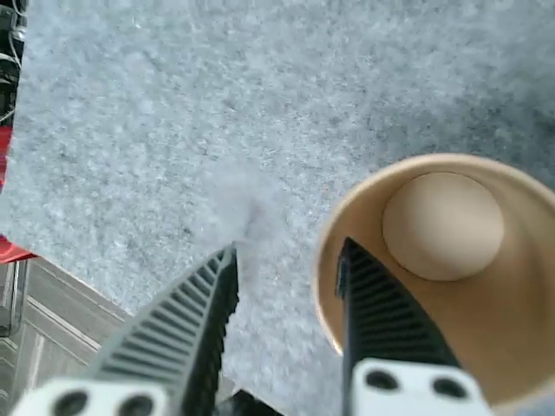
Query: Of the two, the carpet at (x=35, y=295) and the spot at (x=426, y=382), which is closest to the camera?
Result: the spot at (x=426, y=382)
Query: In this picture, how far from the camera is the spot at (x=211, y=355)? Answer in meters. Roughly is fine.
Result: 0.09 m
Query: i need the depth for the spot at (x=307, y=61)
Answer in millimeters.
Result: 198 mm
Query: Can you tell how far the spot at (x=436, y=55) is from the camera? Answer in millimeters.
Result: 182 mm
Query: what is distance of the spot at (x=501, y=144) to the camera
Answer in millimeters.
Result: 179 mm
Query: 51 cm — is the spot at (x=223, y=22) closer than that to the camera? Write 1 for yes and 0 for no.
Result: 1
